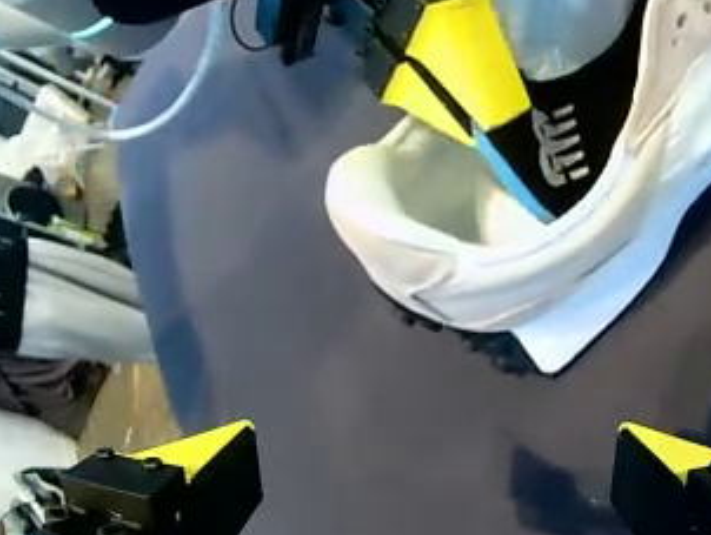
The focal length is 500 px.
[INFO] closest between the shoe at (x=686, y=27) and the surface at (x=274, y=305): the shoe at (x=686, y=27)
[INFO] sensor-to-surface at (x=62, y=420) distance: 2.6 metres
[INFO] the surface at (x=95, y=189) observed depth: 3.5 metres
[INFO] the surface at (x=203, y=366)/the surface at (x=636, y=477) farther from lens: the surface at (x=203, y=366)
